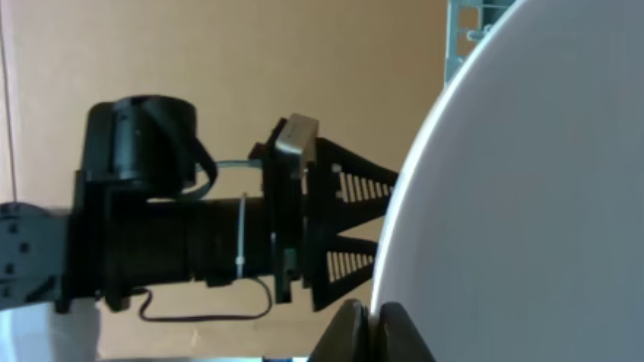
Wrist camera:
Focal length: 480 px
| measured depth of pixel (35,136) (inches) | 25.7 |
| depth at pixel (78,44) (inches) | 24.7 |
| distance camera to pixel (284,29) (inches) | 24.3 |
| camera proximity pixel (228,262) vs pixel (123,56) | pixel (228,262) |
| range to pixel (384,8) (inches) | 23.9 |
